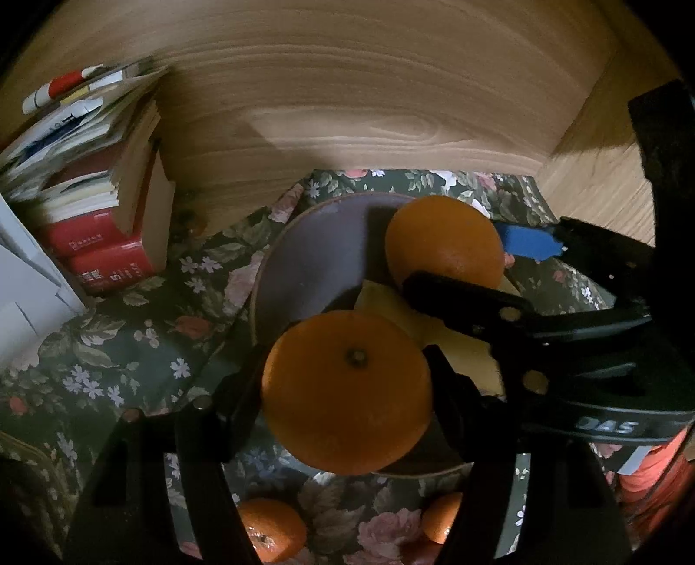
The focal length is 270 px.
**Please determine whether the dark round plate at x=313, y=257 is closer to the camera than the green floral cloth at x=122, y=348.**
no

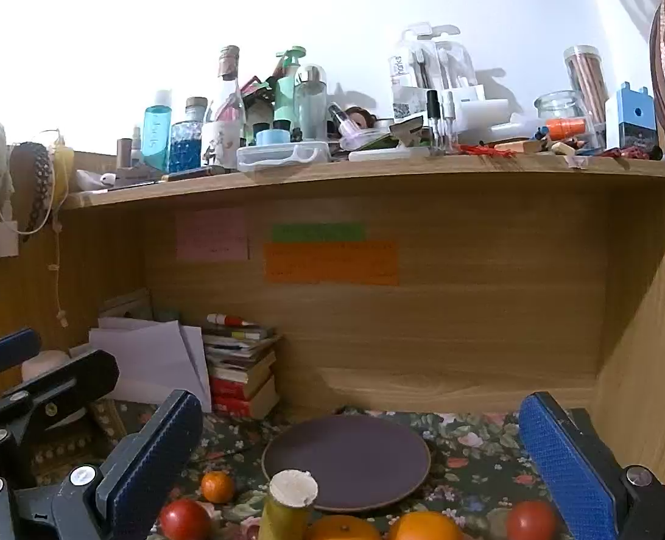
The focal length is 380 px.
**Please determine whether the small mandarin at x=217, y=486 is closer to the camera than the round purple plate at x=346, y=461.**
yes

